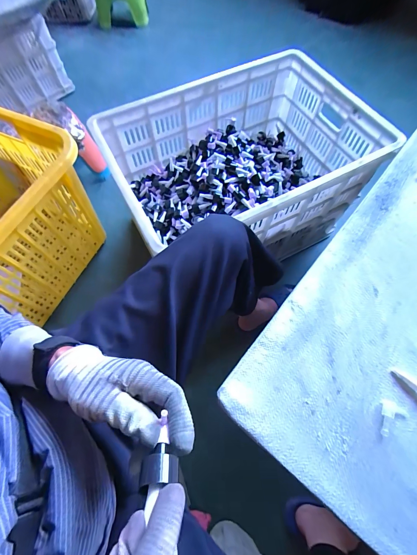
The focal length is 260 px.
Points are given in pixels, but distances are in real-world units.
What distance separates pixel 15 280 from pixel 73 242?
0.810ft

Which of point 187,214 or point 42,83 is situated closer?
point 187,214

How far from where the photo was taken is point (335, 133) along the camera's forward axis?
2.620 feet

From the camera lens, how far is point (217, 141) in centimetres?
79.8

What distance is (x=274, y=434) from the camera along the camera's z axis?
0.374 m

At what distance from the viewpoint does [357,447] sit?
365 millimetres

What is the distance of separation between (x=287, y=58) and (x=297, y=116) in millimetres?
163

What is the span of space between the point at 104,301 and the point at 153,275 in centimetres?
8.7

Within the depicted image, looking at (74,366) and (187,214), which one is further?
(187,214)

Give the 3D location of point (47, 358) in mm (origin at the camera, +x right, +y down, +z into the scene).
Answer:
(-171, 86, 277)

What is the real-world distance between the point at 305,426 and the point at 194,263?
28.9cm

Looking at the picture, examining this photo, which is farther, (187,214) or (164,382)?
(187,214)

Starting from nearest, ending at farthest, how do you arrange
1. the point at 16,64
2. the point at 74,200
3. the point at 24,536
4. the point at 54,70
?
the point at 24,536 → the point at 74,200 → the point at 16,64 → the point at 54,70

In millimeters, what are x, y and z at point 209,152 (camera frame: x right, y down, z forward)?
(2, -393, 818)

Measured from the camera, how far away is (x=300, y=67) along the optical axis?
770 mm

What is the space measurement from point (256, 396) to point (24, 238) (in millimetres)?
645

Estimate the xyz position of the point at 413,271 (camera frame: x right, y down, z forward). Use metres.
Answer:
(0.376, -0.011, 0.477)

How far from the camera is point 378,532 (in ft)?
1.085

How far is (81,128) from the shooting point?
0.926m

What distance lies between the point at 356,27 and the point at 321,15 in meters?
0.218

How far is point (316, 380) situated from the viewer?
40.2 centimetres

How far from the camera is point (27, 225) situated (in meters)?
0.633

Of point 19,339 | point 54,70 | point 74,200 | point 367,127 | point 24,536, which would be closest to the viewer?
point 24,536
